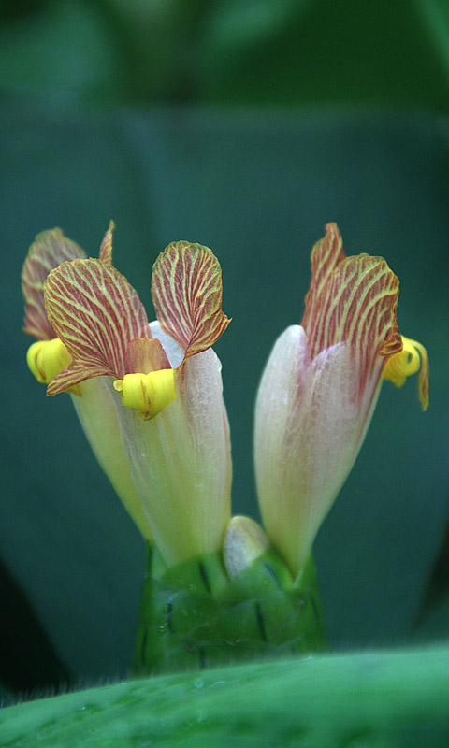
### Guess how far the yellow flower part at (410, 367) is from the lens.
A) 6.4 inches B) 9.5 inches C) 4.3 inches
A)

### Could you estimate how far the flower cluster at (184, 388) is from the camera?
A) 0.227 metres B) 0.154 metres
B)

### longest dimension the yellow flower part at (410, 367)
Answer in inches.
0.5 inches.

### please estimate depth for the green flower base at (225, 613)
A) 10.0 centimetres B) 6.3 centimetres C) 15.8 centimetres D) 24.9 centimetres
C)

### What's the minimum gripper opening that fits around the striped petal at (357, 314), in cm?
1.3 centimetres.

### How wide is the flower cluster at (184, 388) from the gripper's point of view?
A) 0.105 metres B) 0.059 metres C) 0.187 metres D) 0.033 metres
B)

